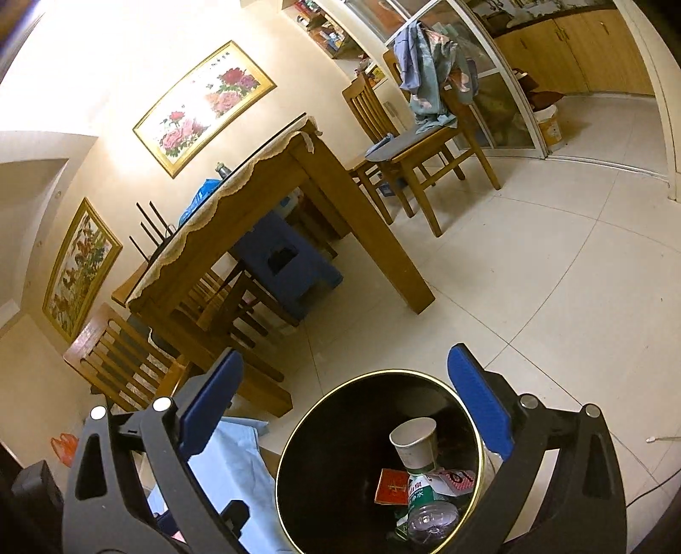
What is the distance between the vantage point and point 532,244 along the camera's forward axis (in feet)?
2.56

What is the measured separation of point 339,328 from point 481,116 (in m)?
1.53

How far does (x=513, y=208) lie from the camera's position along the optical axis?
975 millimetres

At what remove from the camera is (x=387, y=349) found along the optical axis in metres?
0.94

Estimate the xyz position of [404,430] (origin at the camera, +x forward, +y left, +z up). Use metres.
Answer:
(0.319, -0.087, -0.224)

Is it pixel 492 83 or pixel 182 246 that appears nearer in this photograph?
pixel 182 246

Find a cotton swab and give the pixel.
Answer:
(657, 438)

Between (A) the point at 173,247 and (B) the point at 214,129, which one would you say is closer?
(A) the point at 173,247

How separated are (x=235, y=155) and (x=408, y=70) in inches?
61.89

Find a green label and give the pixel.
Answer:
(426,506)

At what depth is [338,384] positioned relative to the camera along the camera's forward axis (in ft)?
3.14

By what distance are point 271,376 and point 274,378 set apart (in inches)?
0.66

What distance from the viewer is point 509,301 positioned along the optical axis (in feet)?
2.33

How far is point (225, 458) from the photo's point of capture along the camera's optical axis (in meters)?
0.29

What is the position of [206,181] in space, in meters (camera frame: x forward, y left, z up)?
(1.249, 0.761, 0.515)

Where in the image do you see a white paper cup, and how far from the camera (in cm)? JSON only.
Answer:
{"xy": [415, 443], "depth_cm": 28.4}

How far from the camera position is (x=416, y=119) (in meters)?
1.26

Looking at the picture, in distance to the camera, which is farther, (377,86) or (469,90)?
(377,86)

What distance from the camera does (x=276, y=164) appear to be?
2.130 feet

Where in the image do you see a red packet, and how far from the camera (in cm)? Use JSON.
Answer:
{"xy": [391, 486], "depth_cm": 32.6}

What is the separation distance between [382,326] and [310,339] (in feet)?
1.47
